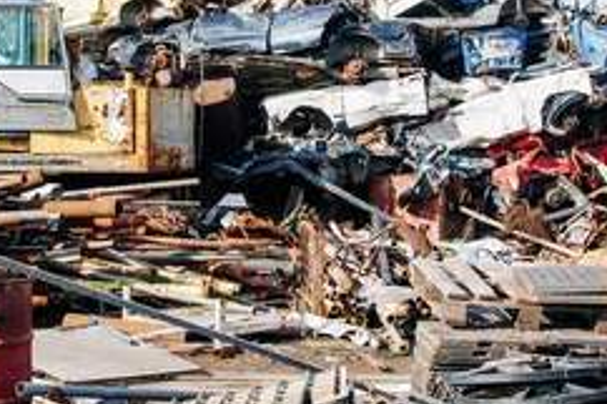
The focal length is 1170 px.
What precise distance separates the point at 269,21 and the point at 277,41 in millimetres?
404

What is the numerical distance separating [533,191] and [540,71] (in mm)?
1707

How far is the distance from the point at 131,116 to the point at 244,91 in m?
3.79

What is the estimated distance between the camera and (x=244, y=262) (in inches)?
470

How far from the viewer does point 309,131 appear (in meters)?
15.7

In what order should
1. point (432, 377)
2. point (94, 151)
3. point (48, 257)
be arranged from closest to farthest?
point (432, 377) → point (48, 257) → point (94, 151)

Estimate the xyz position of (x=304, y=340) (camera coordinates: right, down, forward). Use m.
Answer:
(0.01, 1.20, 10.32)

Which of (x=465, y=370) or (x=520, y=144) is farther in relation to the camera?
(x=520, y=144)

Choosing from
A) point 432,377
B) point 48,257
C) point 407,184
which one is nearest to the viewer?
point 432,377

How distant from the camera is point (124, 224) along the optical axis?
1179cm

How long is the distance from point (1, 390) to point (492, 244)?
336 inches

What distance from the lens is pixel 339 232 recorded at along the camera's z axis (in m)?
13.6

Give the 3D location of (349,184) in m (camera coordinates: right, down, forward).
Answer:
(0.59, -0.23, 15.22)

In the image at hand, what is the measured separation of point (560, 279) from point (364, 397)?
6.30 ft

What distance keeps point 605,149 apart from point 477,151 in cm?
186

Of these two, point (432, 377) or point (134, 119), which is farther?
point (134, 119)

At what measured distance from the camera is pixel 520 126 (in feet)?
50.2

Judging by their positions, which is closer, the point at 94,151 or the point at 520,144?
the point at 94,151

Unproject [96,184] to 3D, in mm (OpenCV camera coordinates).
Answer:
(-2295, -196, 12892)

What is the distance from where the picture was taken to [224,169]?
14.6 m

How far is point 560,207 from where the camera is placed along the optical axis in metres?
15.6

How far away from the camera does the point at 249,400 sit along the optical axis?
5.77 metres

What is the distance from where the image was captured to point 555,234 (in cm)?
1479
